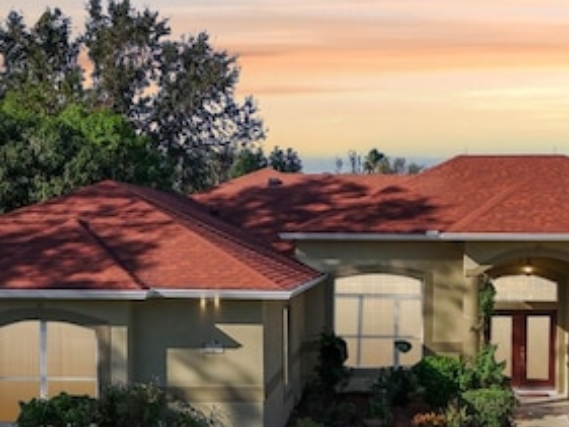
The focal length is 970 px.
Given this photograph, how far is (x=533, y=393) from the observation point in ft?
79.4

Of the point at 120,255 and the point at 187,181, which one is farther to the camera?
the point at 187,181

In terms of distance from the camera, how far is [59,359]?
16.9 metres

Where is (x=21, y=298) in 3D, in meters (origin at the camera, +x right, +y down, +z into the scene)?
(-4.41, 1.46, 16.86)

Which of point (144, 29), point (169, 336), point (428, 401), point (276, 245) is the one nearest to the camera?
point (169, 336)

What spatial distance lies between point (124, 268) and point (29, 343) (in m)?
2.04

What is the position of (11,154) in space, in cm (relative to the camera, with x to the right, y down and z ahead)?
(-787, -164, 2945)

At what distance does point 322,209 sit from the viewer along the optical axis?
25.3 m

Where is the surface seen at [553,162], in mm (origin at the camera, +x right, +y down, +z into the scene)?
(7491, -1425, 26623)

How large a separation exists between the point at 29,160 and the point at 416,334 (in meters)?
13.4

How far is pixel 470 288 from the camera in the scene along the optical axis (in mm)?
21692

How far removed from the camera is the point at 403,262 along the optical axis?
22.9 m

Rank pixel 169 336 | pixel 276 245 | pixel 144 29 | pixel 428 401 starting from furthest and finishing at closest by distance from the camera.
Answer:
pixel 144 29, pixel 276 245, pixel 428 401, pixel 169 336

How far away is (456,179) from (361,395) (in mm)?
6843

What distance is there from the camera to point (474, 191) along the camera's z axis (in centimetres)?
2501

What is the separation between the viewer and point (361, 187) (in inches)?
1049

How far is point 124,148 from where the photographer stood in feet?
109

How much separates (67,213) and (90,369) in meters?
4.48

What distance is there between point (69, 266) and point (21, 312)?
1.13 meters

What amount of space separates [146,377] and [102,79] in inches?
1410

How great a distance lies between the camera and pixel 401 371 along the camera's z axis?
21061 millimetres

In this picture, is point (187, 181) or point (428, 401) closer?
point (428, 401)

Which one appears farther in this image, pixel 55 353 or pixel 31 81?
pixel 31 81
